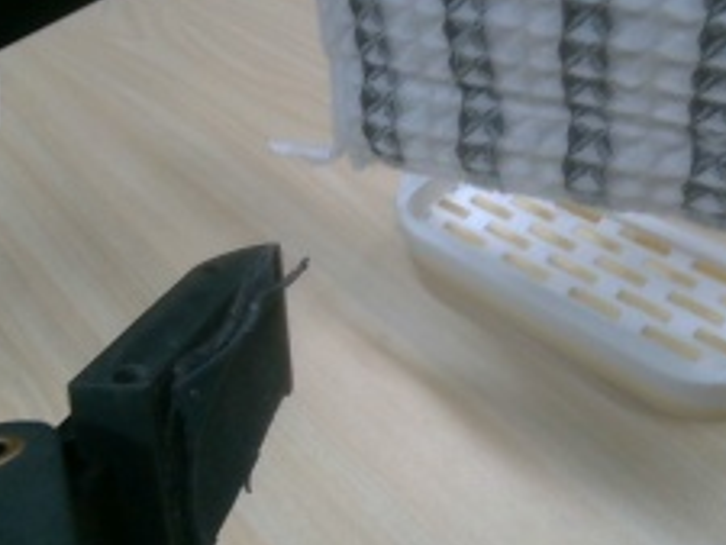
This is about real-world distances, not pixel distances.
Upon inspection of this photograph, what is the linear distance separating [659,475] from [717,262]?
0.275 ft

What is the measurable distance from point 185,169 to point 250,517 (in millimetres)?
197

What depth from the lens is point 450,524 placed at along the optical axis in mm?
227

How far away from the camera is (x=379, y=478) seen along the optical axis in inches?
9.60

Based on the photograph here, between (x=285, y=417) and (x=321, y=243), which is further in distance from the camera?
(x=321, y=243)

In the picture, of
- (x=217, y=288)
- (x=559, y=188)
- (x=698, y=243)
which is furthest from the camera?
(x=698, y=243)

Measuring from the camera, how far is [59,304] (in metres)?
0.338

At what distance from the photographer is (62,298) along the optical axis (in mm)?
341

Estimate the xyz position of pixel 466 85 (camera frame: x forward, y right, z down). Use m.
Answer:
(0.196, 0.030, -0.054)

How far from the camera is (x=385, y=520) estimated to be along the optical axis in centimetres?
23.4

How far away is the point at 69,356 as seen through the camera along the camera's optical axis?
0.316 metres

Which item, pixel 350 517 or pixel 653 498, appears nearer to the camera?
pixel 653 498

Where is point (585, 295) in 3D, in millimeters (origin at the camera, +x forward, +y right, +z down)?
(253, 83, 9)

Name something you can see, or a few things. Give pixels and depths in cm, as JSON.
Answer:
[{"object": "white drying rack", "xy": [601, 317], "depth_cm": 24.5}]

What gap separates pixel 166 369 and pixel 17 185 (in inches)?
14.84

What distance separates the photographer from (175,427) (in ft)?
0.230

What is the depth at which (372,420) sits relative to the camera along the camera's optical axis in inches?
10.19

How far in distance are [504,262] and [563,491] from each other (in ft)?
0.284
